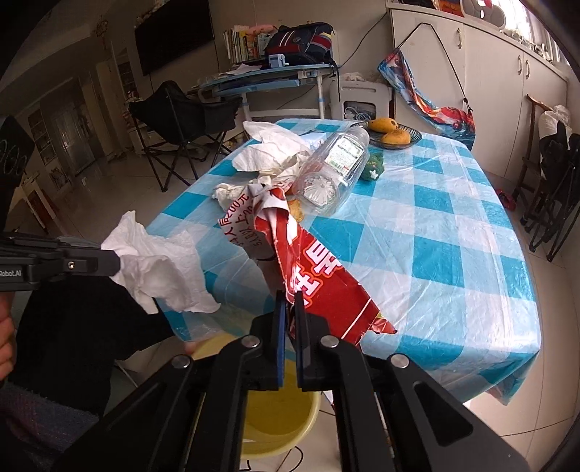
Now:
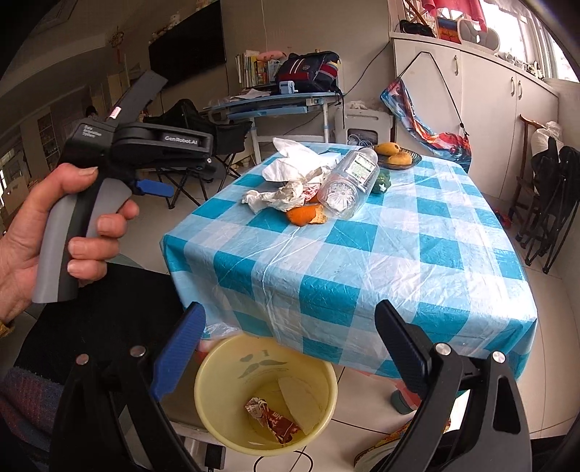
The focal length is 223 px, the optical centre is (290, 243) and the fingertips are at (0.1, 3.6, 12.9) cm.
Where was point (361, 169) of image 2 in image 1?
[344, 156]
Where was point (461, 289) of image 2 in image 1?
[457, 315]
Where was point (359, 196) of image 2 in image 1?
[341, 189]
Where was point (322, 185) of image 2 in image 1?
[296, 177]
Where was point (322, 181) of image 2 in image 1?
[296, 172]
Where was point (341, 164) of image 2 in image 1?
[318, 152]
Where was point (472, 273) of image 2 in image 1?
[474, 292]
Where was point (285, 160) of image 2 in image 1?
[259, 147]
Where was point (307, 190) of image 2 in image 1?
[278, 185]
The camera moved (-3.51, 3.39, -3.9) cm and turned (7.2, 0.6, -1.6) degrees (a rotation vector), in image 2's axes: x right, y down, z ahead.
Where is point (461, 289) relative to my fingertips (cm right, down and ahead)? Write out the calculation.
Same point in image 1: (457, 315)
Lens distortion: too large to triangulate
Depth ≈ 16.7 cm
Right of the camera ≈ 16.7 cm
Down from the camera ≈ 4.4 cm
Offset = (right, down, depth) - fingertips = (16.7, 4.4, 16.7) - (0.1, 3.6, 12.9) = (16.6, 0.8, 3.8) cm
Would closing now pinch that exact spot? no
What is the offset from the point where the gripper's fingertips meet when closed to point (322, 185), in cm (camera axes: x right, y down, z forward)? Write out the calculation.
Same point in image 1: (296, 177)
Lens distortion: small
With the camera's turn undone = (296, 177) rotated by (-7.2, -0.6, 1.6) degrees = (295, 207)
Parallax in x = 295 - 322 = -27 px
Pixels from centre = 295 - 290 = 5 px
Depth = (focal length × move right - pixels from centre × move ahead) / parallax = (223 × (-3.51) - 5 × (-3.9)) / (-27) = (-782.73 - (-19.5)) / (-27) = -763.23 / (-27) = 28.3 cm
Right of the camera ≈ 4.2 cm
Down from the camera ≈ -7.6 cm
Offset = (right, down, depth) - fingertips = (4.2, -7.6, 28.3) - (0.1, 3.6, 12.9) = (4.1, -11.2, 15.4) cm
Would closing now pinch that exact spot? no
